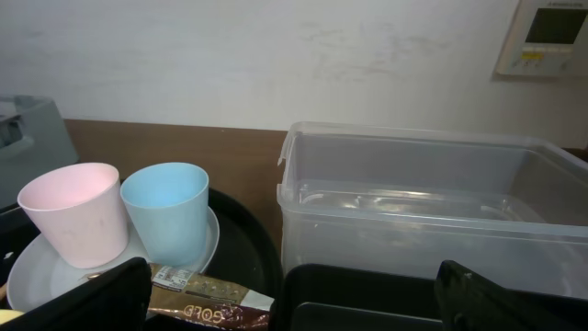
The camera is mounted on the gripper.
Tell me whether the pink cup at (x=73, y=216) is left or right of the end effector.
left
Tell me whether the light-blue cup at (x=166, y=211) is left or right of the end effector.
left
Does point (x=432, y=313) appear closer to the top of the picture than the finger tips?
no
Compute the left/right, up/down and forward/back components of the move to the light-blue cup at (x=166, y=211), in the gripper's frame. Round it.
10 centimeters to the left, 7 centimeters down, 14 centimeters forward
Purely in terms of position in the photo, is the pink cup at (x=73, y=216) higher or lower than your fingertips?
higher
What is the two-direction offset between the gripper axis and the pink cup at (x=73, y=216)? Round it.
18 centimeters to the left, 7 centimeters down
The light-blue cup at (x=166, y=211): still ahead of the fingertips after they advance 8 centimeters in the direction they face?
yes
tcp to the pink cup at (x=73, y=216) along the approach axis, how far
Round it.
~13 centimeters
